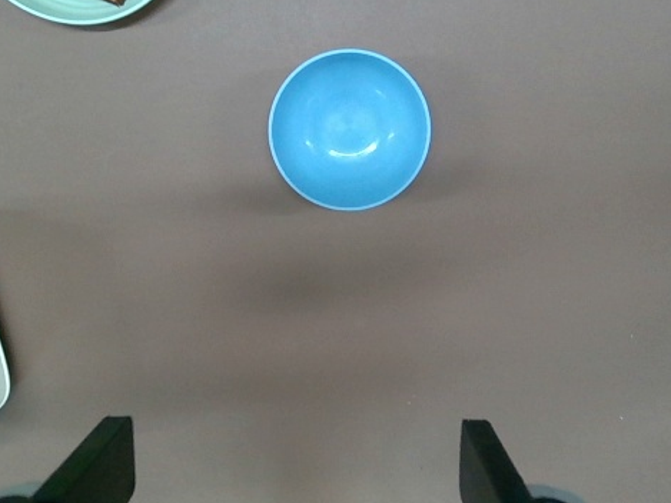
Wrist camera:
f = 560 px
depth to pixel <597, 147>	0.511 m
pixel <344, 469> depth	0.621 m
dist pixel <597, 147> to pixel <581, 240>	0.091 m
